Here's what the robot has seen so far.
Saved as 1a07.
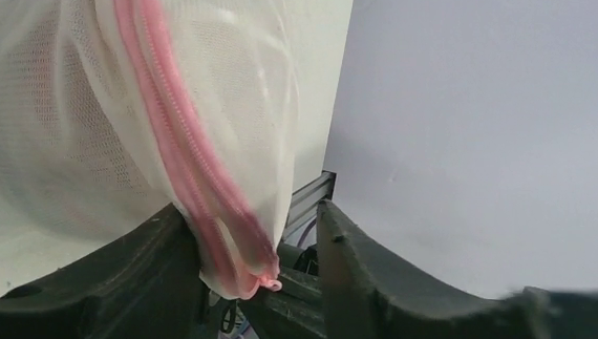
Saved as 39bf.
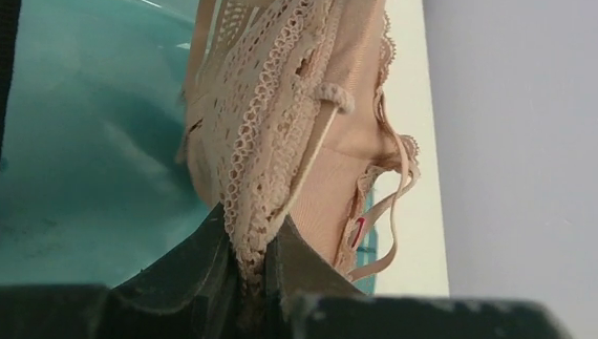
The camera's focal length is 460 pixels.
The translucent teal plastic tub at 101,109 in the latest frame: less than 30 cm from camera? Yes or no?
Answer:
yes
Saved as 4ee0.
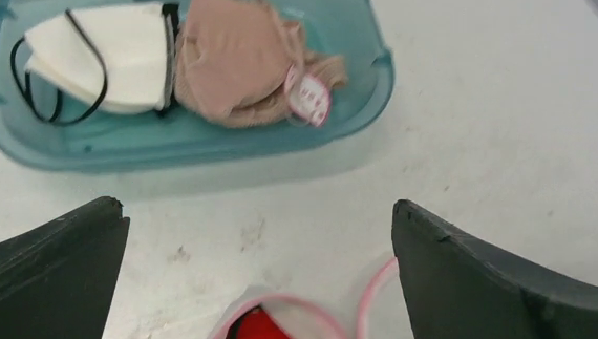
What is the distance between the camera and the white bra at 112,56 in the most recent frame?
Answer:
43.7 cm, roughly.
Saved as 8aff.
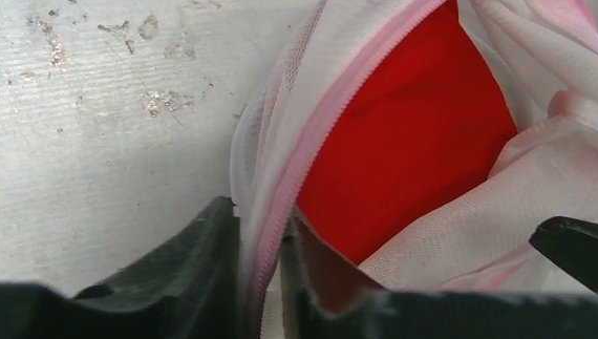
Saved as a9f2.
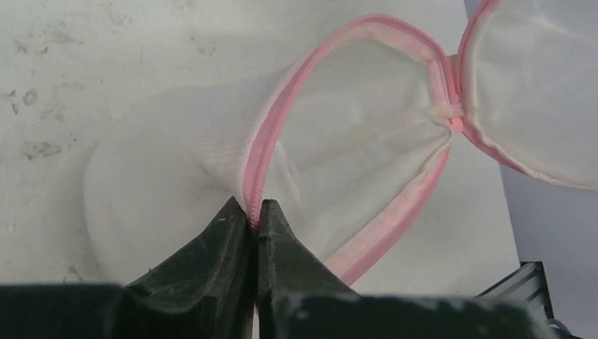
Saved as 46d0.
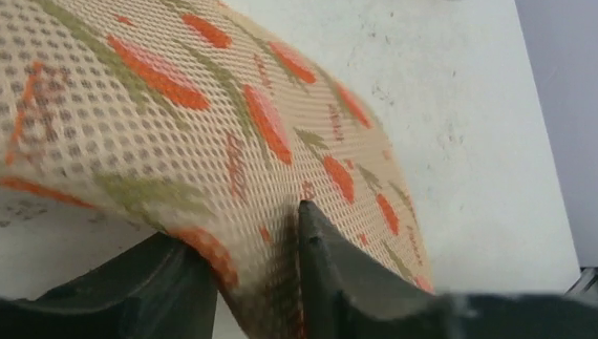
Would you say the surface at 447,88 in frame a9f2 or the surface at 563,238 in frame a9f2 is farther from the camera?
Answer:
It would be the surface at 563,238 in frame a9f2.
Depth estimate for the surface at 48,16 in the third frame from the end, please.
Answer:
17.6 cm.
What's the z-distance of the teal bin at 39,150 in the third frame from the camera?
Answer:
About 35.9 cm from the camera.
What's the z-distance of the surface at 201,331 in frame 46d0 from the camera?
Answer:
Somewhere near 10.6 cm.
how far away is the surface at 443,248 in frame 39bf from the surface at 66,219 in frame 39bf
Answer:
50.7 cm or so.
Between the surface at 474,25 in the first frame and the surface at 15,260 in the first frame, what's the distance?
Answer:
Straight line: 64.4 cm.
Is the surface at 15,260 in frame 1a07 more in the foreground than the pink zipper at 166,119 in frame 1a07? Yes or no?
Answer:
no
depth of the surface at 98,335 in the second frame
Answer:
The depth is 3.3 cm.
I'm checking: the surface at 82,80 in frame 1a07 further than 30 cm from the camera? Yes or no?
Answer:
no
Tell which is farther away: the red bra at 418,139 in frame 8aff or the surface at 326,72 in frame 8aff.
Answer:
I'd go with the red bra at 418,139 in frame 8aff.
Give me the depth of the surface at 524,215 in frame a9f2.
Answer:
Its depth is about 74.5 cm.
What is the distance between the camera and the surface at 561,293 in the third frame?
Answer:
Around 7.6 cm.
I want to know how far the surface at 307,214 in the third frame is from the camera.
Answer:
The camera is 44.4 cm from the surface at 307,214 in the third frame.
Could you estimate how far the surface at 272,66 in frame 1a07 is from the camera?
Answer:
Looks like 15.2 cm.
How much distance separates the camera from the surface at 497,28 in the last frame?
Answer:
Around 56.9 cm.
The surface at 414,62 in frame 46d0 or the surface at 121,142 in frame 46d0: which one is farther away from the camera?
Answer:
The surface at 414,62 in frame 46d0 is deeper.
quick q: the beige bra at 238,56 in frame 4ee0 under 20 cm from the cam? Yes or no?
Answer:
no
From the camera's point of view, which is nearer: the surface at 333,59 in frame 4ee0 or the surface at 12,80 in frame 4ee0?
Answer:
The surface at 12,80 in frame 4ee0 is closer.
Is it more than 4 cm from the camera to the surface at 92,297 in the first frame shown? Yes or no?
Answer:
yes
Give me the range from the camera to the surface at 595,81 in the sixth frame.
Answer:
About 62.0 cm from the camera.
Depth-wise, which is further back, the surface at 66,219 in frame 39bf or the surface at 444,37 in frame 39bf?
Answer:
The surface at 444,37 in frame 39bf is deeper.
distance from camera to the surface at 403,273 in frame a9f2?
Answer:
49.6 cm from the camera.
